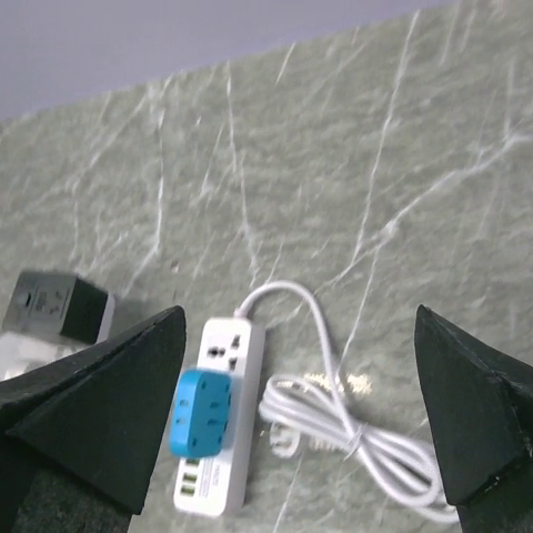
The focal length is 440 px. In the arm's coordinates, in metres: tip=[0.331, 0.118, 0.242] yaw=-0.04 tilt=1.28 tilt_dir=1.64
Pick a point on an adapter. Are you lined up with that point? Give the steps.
Adapter: pixel (202, 413)
Spot straight below the gripper: (403, 390)
Error right in the image ~ -0.138 m
Error up in the image ~ -0.021 m
Image right, in the arm's axes = (cos(yaw), sin(yaw)) = (cos(-0.04), sin(-0.04)) = (0.999, -0.040)
Image up, in the arm's axes = (-sin(yaw), cos(yaw)) = (0.040, 0.999)
Move = error right * image right + error up * image up = -0.138 * (0.999, -0.040) + (-0.021) * (0.040, 0.999) = (-0.139, -0.015) m
Goal = tip + move = (0.331, 0.118) + (-0.139, -0.015) = (0.192, 0.103) m
Distance to move = sqrt((-0.139)**2 + (-0.015)**2) = 0.140 m
Lined up (within 0.02 m)? 0.140 >= 0.02, so no
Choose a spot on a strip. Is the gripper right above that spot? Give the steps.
Strip: pixel (207, 486)
Spot straight below the gripper: (403, 390)
Error right in the image ~ -0.156 m
Error up in the image ~ -0.073 m
Image right, in the arm's axes = (cos(yaw), sin(yaw)) = (cos(-0.04), sin(-0.04)) = (0.999, -0.040)
Image up, in the arm's axes = (-sin(yaw), cos(yaw)) = (0.040, 0.999)
Move = error right * image right + error up * image up = -0.156 * (0.999, -0.040) + (-0.073) * (0.040, 0.999) = (-0.159, -0.067) m
Goal = tip + move = (0.331, 0.118) + (-0.159, -0.067) = (0.172, 0.051) m
Distance to move = sqrt((-0.159)**2 + (-0.067)**2) = 0.173 m
Lined up (within 0.02 m)? 0.173 >= 0.02, so no
